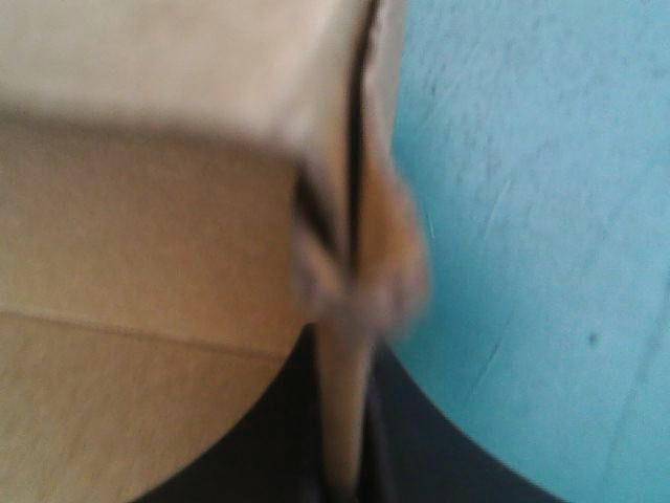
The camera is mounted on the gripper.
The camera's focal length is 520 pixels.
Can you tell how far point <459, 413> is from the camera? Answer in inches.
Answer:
8.3 inches
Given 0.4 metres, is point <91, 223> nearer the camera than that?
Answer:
yep
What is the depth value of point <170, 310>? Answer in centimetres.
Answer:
17.7 centimetres
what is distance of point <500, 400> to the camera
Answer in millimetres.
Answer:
207 millimetres
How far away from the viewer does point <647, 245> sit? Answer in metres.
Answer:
0.195 metres
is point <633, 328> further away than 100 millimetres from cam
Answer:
yep
